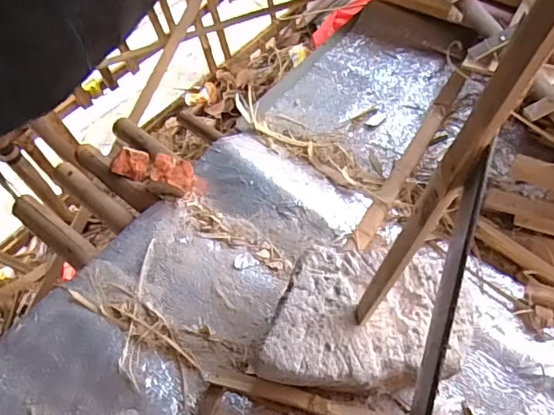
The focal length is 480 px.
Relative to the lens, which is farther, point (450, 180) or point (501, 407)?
point (501, 407)

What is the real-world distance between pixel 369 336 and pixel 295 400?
0.395 feet

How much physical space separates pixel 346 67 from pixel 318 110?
0.119m

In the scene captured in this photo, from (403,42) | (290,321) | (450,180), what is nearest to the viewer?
(450,180)

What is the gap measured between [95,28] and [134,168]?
1.153 ft

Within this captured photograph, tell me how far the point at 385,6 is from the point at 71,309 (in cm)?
80.6

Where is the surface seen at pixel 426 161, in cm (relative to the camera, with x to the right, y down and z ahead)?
(24.0, -7.4, 77.0)

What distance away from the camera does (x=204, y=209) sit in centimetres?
73.7

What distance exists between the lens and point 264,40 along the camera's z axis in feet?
5.682

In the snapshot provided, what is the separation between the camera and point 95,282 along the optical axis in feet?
2.213

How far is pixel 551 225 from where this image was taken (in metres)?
0.651

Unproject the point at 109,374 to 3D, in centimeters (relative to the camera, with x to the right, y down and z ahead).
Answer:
(-20.6, 20.5, 59.0)

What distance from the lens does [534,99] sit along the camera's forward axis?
616 mm

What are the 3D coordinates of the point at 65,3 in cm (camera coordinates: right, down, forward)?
(-37.5, -36.1, 85.2)

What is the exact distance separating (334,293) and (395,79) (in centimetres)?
51.3

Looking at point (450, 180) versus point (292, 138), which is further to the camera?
point (292, 138)

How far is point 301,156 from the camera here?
80.4 centimetres

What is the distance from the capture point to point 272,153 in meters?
0.804

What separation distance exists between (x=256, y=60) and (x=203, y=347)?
1267 millimetres

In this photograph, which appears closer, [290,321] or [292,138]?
[290,321]

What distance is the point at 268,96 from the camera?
2.943 feet

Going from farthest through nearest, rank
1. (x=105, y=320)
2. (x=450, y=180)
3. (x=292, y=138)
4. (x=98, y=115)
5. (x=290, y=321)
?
(x=98, y=115)
(x=292, y=138)
(x=105, y=320)
(x=290, y=321)
(x=450, y=180)

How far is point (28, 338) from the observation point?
24.75 inches
